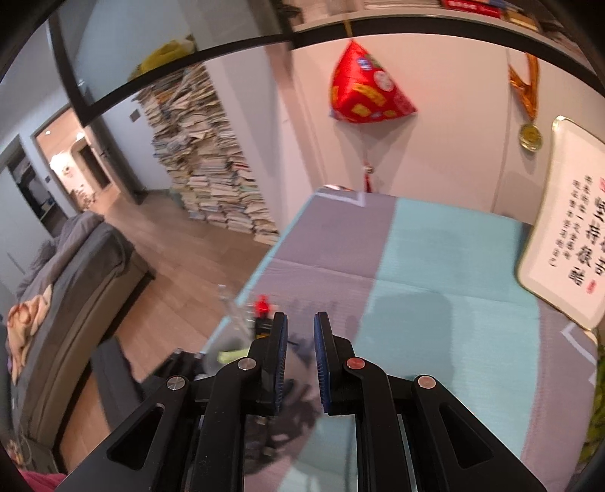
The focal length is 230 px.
Prompt: Is point 426,388 more remote from the camera than point 191,161? Answer yes or no.
Response: No

Prompt: From where this photo was taken, how far away is point 249,377 (centimeters)? Roughly is fine.
Response: 7

Prompt: Which object, point 317,94 or point 205,265, has more distance to the camera?
Response: point 205,265

Prompt: What's the front-to-back distance from point 345,103 to point 113,190, relative to the camera (centimeters)? Roughly is fine.
Response: 322

Prompt: How far do you reckon point 317,94 is from point 205,265 (centimeters)? Roughly is fine.
Response: 104

